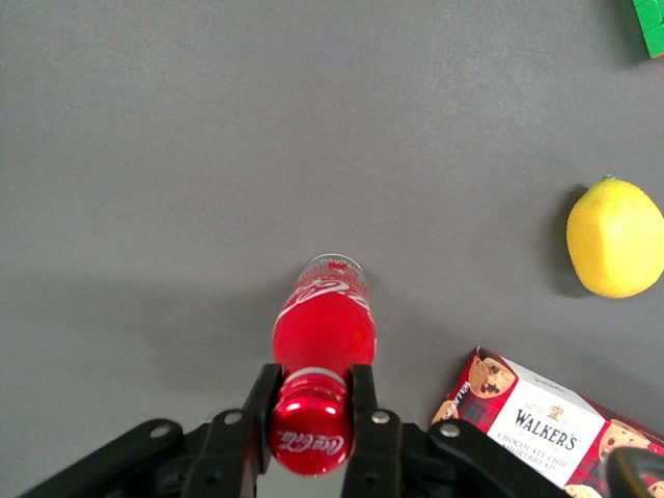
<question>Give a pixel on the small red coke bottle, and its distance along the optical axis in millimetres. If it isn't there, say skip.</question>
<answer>column 320, row 332, 173 millimetres</answer>
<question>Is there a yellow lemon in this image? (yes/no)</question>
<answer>Yes</answer>
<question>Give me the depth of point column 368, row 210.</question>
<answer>Its depth is about 295 millimetres.</answer>
